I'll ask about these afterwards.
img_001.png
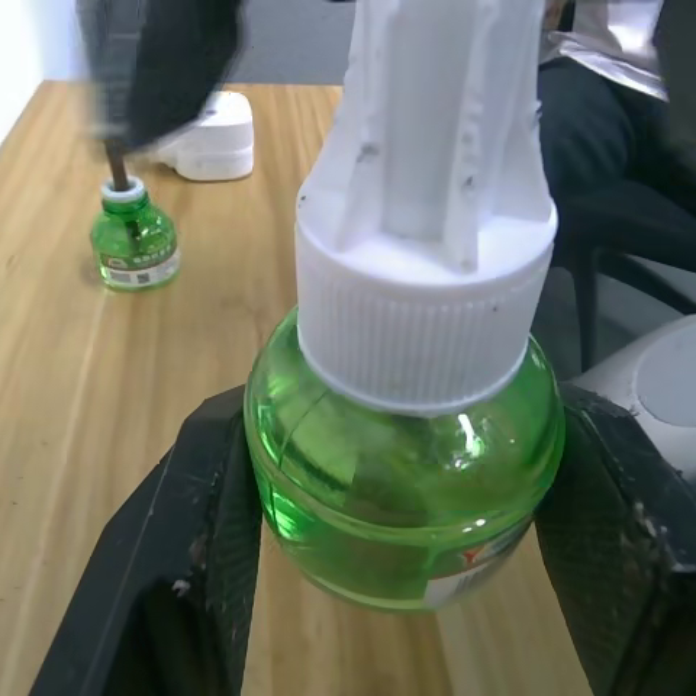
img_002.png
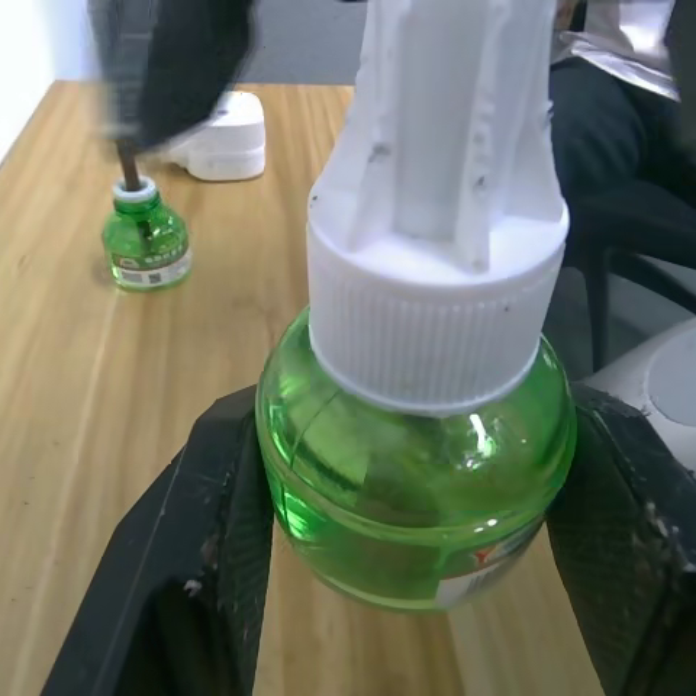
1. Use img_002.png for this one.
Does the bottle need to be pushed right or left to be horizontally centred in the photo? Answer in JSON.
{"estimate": "right"}
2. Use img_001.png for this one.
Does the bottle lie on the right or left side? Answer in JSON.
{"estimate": "left"}
